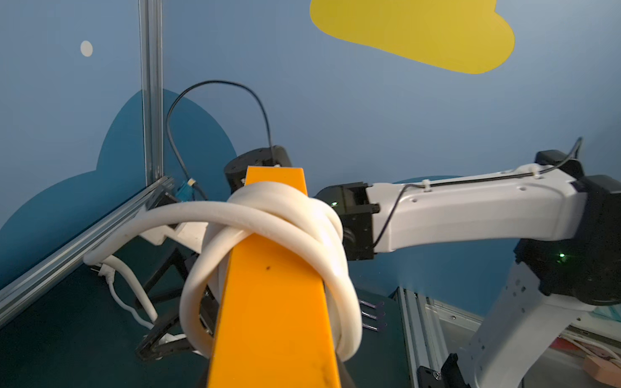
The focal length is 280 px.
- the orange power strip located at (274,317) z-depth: 7.8 centimetres
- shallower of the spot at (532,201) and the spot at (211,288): the spot at (211,288)
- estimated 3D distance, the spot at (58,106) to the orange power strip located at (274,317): 54.1 centimetres
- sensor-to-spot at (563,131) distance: 58.9 centimetres
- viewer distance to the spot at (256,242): 9.8 centimetres
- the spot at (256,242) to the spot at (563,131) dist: 69.1 centimetres
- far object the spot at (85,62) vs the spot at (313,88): the spot at (313,88)
